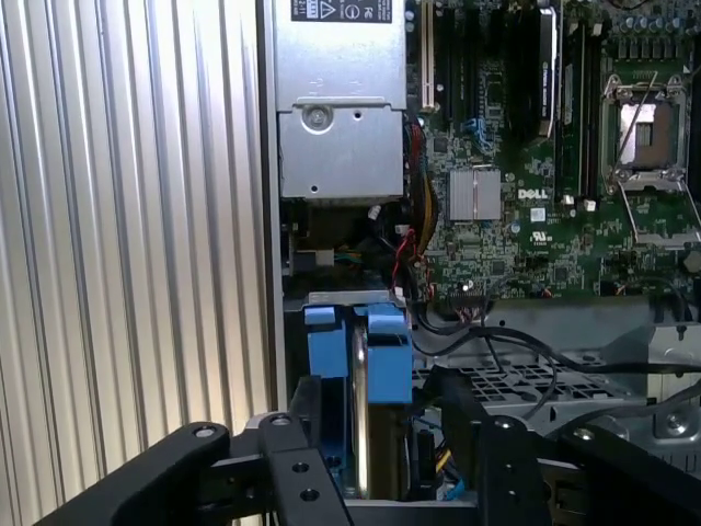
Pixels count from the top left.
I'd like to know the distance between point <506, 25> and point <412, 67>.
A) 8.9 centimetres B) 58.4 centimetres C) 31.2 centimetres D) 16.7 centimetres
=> A)
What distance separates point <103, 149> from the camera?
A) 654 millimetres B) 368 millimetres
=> B)
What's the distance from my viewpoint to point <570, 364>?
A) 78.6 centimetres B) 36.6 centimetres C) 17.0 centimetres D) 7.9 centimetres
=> B)
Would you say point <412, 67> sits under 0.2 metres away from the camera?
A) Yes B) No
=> B)
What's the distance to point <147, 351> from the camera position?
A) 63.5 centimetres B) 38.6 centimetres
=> B)
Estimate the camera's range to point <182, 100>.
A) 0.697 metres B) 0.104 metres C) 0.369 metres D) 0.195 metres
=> C)
